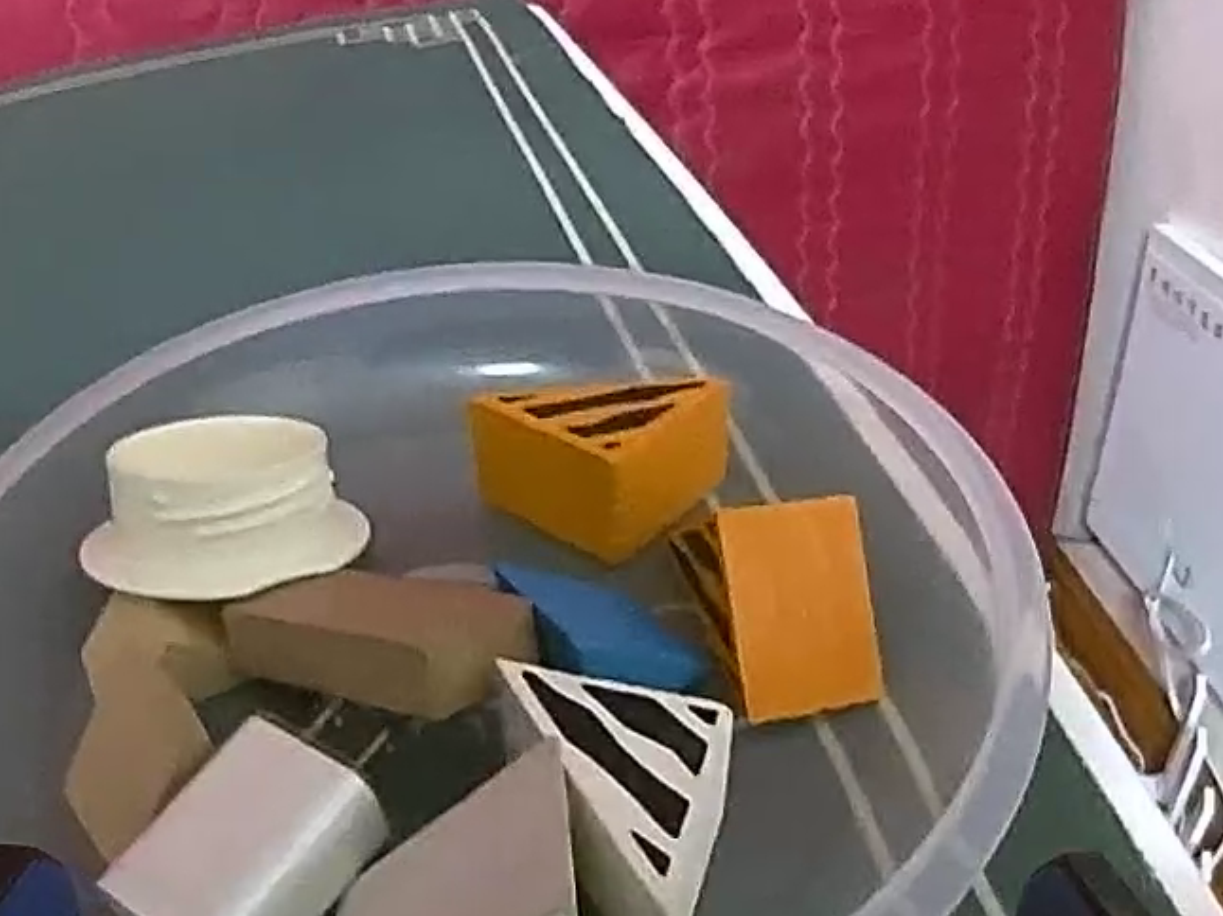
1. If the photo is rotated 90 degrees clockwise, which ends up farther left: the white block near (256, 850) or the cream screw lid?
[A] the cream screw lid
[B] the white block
B
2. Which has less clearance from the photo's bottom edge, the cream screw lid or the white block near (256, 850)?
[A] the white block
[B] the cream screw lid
A
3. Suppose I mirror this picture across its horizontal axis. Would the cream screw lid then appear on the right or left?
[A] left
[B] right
A
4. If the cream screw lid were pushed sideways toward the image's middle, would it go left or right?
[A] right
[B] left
A
